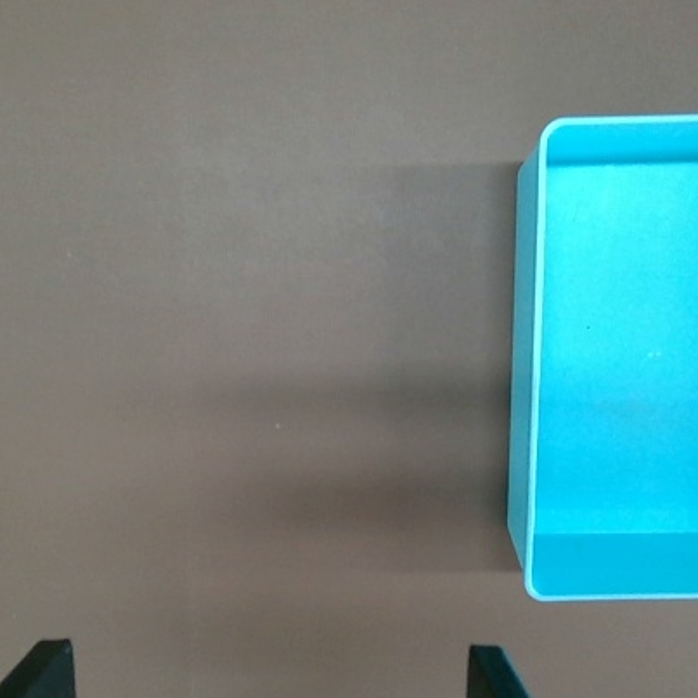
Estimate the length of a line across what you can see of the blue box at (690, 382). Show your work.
Real size ≈ 31.7 cm
Endpoints: (690, 116), (690, 596)
Apparent size = 596 - 116 = 480 px
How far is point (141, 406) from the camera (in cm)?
55.3
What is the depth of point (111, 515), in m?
0.57
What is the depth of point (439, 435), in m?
0.55
